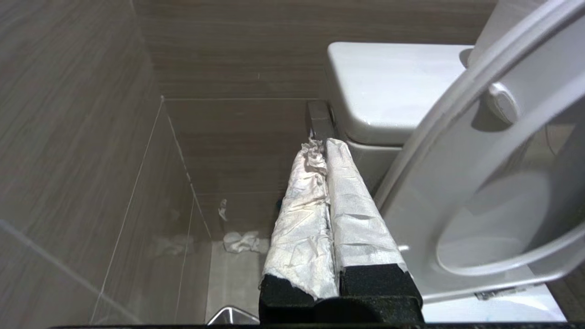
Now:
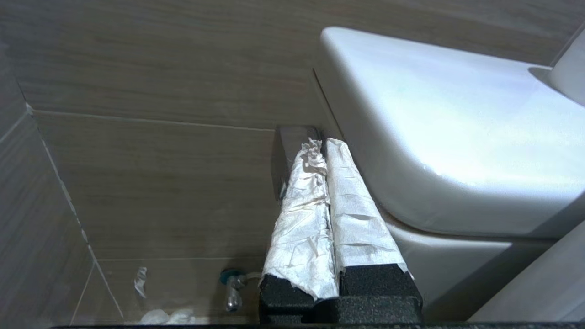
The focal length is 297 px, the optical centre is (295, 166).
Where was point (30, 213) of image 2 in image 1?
[168, 160]
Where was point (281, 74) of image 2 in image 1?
[309, 63]
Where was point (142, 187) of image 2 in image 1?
[223, 143]
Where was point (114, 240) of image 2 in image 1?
[206, 180]
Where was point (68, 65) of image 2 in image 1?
[183, 71]
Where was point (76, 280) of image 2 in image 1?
[187, 204]
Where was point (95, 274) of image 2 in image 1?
[195, 203]
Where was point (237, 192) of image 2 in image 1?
[285, 143]
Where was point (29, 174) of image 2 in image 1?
[165, 137]
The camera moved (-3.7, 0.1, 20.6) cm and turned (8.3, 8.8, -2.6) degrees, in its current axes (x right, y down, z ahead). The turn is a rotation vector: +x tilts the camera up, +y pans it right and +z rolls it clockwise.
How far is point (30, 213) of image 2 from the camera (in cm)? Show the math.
Match in image 1: (168, 160)
Lens distortion: too large to triangulate
Depth by eye ≈ 33.8 cm
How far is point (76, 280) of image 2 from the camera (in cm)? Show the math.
Match in image 1: (187, 204)
Lens distortion: too large to triangulate
Depth by eye ≈ 45.5 cm
